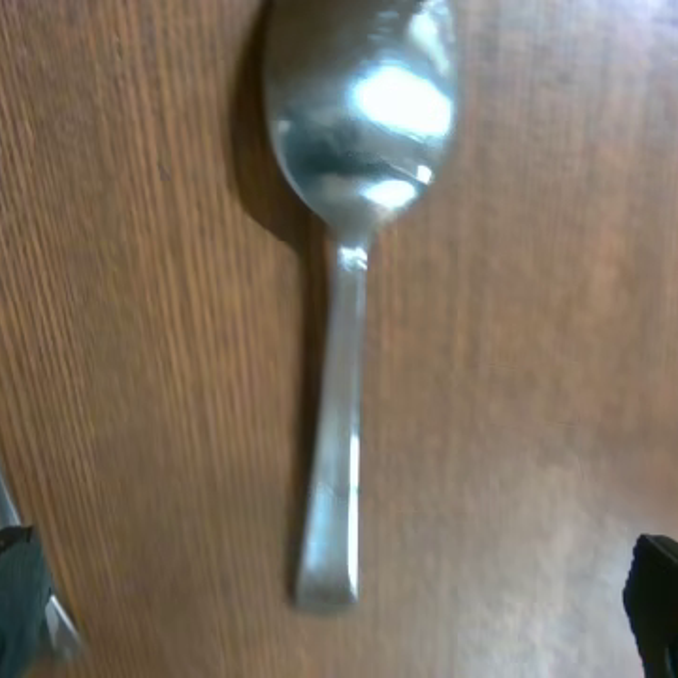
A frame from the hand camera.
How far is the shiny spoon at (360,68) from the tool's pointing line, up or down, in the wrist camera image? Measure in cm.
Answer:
6.9 cm up
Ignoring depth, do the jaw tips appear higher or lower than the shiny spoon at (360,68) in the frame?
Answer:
lower
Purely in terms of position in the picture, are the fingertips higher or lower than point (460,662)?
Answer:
higher
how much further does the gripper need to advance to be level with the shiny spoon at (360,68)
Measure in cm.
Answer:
7.0 cm
